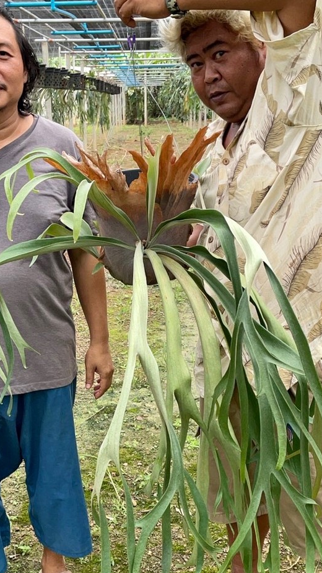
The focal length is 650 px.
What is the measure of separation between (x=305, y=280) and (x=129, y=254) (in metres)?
0.32

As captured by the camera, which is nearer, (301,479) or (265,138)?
(301,479)

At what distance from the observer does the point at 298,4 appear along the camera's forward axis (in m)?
0.92

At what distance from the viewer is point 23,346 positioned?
108 cm

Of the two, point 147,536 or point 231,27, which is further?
point 231,27

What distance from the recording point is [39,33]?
781 cm

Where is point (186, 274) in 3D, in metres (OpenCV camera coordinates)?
(0.03, -0.02, 0.89)

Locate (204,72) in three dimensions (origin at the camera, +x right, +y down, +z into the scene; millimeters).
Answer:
(73, -359, 1159)

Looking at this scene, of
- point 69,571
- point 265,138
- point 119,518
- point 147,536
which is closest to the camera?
point 147,536

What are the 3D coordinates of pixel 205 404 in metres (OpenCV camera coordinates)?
(0.06, 0.16, 0.88)

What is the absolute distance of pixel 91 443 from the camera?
2277 millimetres

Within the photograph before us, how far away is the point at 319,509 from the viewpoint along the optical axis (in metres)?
1.06

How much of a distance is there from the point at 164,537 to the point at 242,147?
63cm

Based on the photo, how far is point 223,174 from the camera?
1156 millimetres

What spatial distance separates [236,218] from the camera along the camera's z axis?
1.14m

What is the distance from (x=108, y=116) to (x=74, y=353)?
36.9 feet

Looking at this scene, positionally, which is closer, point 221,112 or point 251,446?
point 251,446

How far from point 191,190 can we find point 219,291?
0.17 meters

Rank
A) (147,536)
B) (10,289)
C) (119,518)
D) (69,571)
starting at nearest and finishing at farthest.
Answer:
(147,536) → (10,289) → (69,571) → (119,518)

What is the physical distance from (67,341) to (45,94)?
6.99 m

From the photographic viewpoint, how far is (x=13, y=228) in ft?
4.11

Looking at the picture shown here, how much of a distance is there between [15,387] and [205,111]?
39.3 feet

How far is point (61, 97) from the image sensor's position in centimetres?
813
